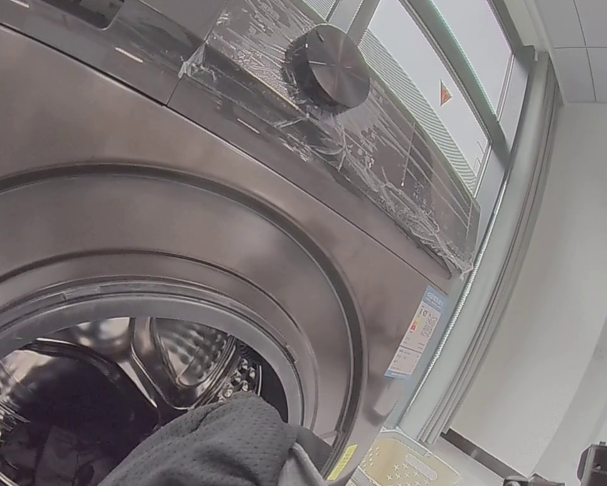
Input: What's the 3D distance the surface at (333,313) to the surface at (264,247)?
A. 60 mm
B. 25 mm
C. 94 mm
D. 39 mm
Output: C
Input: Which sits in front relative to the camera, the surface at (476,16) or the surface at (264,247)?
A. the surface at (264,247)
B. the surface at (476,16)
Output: A
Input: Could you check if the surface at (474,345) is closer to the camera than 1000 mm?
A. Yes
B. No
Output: B
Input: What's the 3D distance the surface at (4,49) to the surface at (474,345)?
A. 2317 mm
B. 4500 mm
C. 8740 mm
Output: A
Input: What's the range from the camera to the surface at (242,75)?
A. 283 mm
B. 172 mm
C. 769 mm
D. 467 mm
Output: B
